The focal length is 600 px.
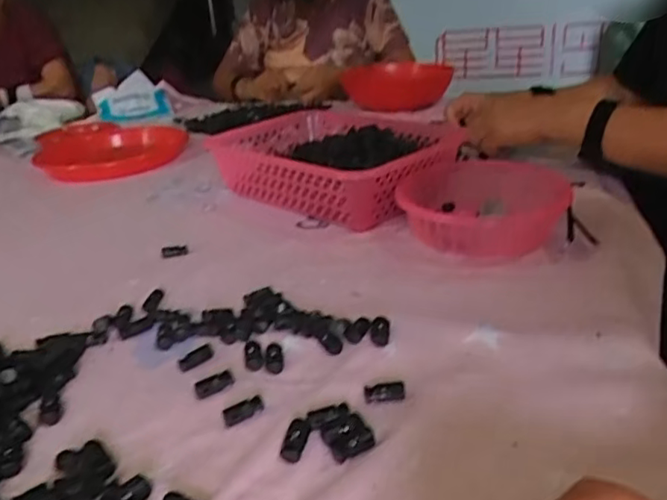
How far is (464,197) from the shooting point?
0.649 meters

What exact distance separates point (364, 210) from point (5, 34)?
1.163 meters

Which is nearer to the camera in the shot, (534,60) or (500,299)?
(500,299)

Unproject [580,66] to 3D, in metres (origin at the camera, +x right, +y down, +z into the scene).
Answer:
(0.918, -0.685, 2.219)

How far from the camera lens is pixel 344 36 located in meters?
1.282

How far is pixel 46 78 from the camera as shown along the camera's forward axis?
1.470m

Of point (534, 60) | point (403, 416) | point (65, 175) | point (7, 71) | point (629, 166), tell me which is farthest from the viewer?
point (534, 60)

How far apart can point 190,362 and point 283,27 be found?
42.76 inches

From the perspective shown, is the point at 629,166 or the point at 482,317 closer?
the point at 482,317

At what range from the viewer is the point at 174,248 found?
61.8cm

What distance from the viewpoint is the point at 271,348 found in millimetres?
440

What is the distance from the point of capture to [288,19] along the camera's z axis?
133.8 cm

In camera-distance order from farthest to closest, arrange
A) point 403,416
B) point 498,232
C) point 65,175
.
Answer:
1. point 65,175
2. point 498,232
3. point 403,416

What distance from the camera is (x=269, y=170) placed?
67.8 cm

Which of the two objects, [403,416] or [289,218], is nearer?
[403,416]

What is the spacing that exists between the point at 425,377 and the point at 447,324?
0.229 feet

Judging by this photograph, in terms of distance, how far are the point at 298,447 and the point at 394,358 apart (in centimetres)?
10.4

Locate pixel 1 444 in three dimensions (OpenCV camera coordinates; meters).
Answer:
(-0.207, 0.121, 0.371)

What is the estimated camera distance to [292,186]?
660 millimetres

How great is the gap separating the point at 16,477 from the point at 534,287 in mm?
406

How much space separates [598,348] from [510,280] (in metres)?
0.131

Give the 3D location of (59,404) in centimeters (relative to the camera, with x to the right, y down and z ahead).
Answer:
(-18.8, 10.6, 40.7)

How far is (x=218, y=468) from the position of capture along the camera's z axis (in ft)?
1.139
